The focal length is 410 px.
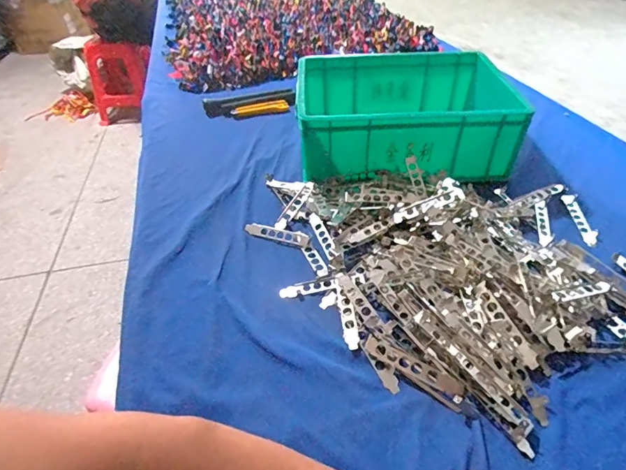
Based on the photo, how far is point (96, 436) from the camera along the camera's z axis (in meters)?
0.232

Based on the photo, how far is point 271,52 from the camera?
131.2cm

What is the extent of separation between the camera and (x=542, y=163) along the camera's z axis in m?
0.840

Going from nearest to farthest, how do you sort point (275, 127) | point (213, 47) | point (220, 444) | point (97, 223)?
point (220, 444), point (275, 127), point (213, 47), point (97, 223)

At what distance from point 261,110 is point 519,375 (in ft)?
2.829

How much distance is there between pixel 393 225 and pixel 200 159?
1.536 ft

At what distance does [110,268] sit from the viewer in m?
1.722

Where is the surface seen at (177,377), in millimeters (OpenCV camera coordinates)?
(-165, 174, 507)

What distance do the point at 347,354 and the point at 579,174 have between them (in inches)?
24.94

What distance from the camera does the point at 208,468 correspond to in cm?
26.3

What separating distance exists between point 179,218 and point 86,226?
1.515m

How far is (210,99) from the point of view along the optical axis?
1.072 metres

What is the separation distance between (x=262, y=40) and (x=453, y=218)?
109.0 centimetres

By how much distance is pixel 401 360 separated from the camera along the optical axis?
495mm

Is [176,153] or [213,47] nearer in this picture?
[176,153]

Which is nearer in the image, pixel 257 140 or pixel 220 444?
pixel 220 444

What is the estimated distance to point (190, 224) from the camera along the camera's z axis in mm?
726

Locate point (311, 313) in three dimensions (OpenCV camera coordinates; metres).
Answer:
(-0.002, 0.108, 0.571)

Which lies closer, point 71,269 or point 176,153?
point 176,153

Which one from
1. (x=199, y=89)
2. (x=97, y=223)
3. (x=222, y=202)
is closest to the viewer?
(x=222, y=202)

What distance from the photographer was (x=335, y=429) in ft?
1.481

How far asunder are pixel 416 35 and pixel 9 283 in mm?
1821

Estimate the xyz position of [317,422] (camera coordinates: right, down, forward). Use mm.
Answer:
(5, 208, 458)
